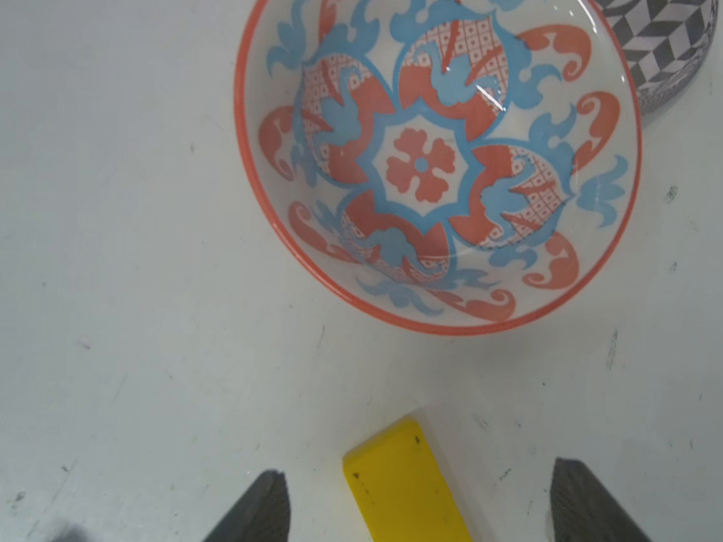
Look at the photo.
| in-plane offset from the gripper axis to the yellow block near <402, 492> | Left: 0.1 centimeters; down: 5.2 centimeters. |
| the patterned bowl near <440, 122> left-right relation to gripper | Right. |
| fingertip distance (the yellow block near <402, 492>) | 6.2 centimeters. |
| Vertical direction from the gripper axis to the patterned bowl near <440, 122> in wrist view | Up. |
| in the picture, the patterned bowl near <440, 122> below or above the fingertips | Above. |
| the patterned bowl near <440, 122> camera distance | 17.1 centimeters. |
